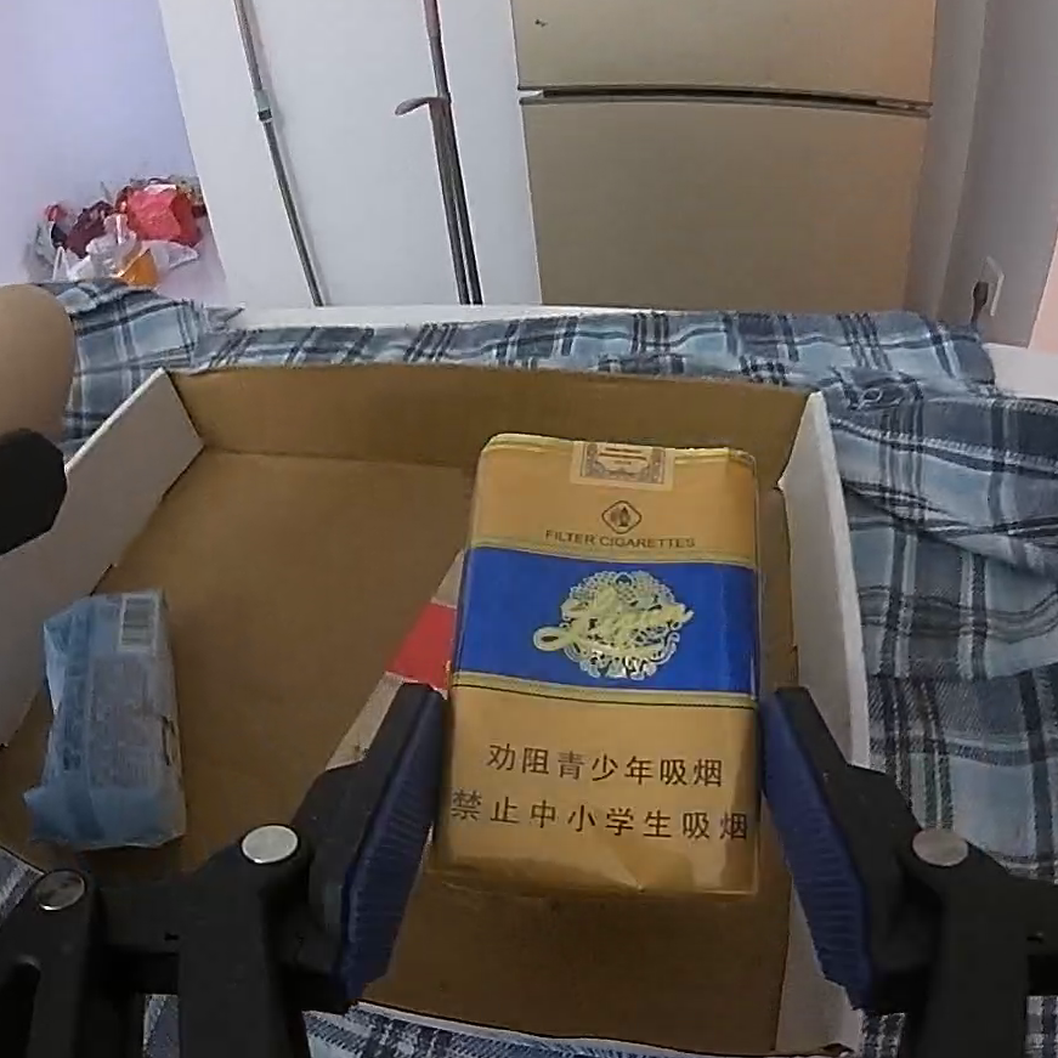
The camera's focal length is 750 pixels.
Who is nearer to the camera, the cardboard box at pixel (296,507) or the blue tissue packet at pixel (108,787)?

The blue tissue packet is in front.

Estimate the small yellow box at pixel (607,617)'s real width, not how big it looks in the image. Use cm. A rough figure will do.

I'd put it at 5 cm.

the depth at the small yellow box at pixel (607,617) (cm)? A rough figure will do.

13 cm, roughly.

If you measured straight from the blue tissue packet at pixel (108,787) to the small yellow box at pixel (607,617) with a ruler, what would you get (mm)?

Best guess: 127 mm.

